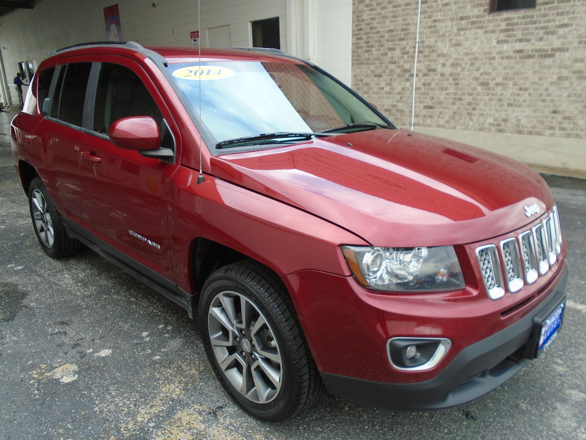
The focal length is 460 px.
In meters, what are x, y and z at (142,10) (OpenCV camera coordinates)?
(-5.26, -7.31, 15.95)

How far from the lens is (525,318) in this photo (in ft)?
6.22

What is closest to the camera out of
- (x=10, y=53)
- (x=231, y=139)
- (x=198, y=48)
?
(x=231, y=139)

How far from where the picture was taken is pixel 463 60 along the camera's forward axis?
8320mm

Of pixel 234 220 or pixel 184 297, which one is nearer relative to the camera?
pixel 234 220

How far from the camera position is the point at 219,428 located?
2.24m

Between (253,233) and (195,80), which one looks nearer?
(253,233)

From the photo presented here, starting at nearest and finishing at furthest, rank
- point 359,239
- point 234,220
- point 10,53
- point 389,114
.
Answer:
point 359,239 < point 234,220 < point 389,114 < point 10,53

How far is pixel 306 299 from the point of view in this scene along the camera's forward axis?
1847 mm

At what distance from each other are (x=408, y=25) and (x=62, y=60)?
23.2ft

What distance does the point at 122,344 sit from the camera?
2945 millimetres

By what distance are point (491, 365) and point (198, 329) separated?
195 cm

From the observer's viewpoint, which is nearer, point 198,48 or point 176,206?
point 176,206

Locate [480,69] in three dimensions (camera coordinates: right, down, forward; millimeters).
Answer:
(3353, -2677, 8148)

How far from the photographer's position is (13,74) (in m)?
29.4

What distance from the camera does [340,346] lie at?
5.96 ft

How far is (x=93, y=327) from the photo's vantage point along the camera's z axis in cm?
316

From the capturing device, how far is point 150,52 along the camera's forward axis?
2859 mm

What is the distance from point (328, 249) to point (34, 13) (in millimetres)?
29135

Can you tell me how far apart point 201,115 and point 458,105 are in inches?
285

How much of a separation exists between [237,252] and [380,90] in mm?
8228

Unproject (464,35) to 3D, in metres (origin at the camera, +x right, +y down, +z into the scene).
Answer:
(3.08, -3.31, 8.19)

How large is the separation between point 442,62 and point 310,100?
654cm
